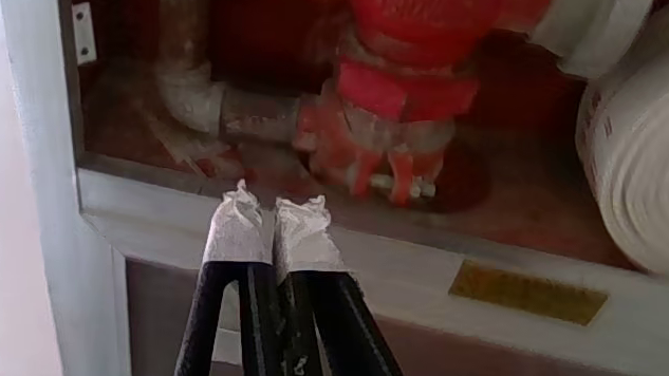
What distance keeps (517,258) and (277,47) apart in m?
0.235

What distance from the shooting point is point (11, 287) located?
0.922 m

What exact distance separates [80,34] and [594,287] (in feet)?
1.180

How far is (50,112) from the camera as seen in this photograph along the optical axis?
1.424ft

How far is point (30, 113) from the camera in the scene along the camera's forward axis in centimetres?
43.6

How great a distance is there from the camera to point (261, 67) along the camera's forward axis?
54.8cm

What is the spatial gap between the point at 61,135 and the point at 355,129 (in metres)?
0.198

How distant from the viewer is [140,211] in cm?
48.0

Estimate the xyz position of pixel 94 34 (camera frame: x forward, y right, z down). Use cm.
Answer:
(46.9, -16.6, -10.7)

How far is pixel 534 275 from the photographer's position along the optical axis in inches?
18.42

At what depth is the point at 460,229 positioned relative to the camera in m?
0.487

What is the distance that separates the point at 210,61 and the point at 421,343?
0.860 feet

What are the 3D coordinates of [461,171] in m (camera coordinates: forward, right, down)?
(0.543, 0.092, -0.011)

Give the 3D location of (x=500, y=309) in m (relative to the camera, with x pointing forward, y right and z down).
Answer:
(0.489, 0.110, 0.084)

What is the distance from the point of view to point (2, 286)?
92.5 cm

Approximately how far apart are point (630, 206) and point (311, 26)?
25.5cm

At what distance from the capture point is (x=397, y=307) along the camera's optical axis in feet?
1.644

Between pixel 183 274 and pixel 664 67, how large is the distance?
1.107 feet
